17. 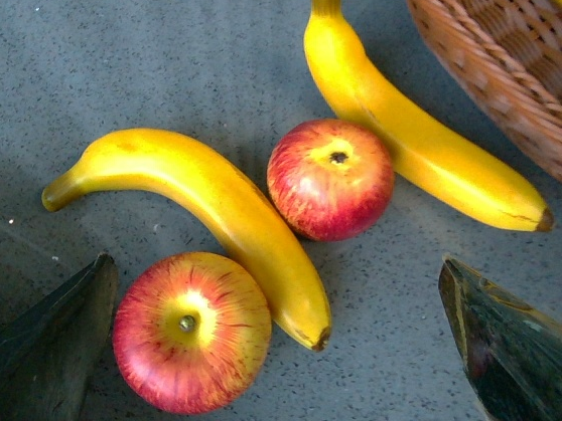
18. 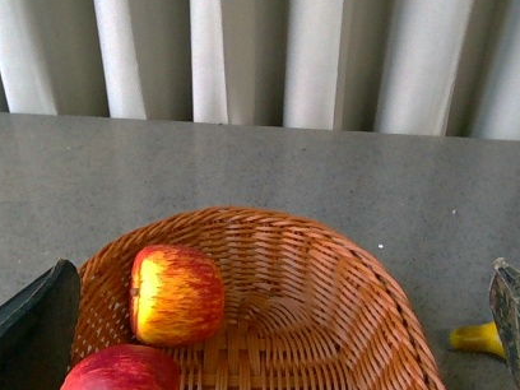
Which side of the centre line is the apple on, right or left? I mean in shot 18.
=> Left
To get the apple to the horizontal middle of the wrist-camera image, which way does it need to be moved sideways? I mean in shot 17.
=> Right
